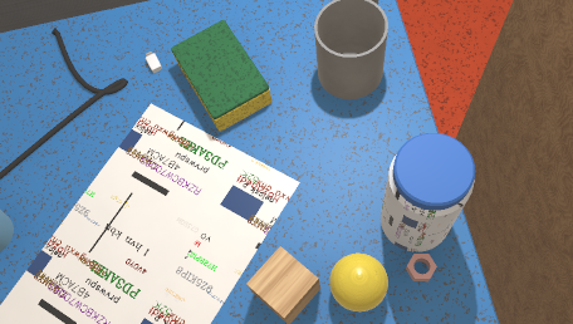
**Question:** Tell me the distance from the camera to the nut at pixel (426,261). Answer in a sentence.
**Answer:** The camera is 56.8 cm from the nut at pixel (426,261).

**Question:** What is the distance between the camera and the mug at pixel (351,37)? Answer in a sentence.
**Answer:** It's 67.5 cm away.

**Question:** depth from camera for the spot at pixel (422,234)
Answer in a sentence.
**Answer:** The camera is 51.7 cm from the spot at pixel (422,234).

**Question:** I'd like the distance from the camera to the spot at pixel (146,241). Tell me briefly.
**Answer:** Approximately 61.4 cm.

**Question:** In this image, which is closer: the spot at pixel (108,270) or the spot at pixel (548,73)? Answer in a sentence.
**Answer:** The spot at pixel (108,270) is the nearer one.

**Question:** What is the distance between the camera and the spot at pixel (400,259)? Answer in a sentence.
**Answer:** The spot at pixel (400,259) sits about 58.0 cm away.

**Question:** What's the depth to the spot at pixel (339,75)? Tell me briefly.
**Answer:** Estimated at 62.0 cm.

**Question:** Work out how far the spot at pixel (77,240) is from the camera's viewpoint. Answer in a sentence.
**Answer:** The spot at pixel (77,240) sits about 62.3 cm away.

